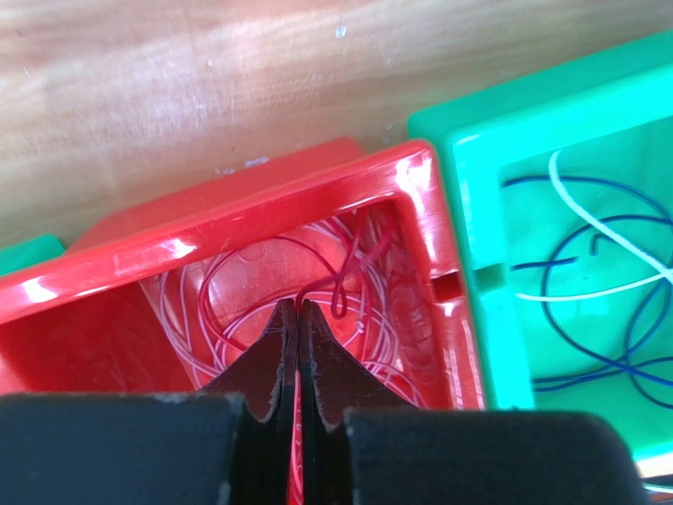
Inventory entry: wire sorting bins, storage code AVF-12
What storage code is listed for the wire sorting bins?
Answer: AVF-12
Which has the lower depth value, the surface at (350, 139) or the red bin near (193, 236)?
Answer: That would be the red bin near (193, 236).
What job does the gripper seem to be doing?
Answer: Picking up or sorting wires
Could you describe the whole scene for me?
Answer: A dark two-fingered gripper reaches over a red plastic bin holding loose red and pale pinkish strands. Beside it is a green bin with blue and white strands. Both sit on a worn, light wooden surface.
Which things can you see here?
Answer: Plastic bins, wires or cords, a wooden surface
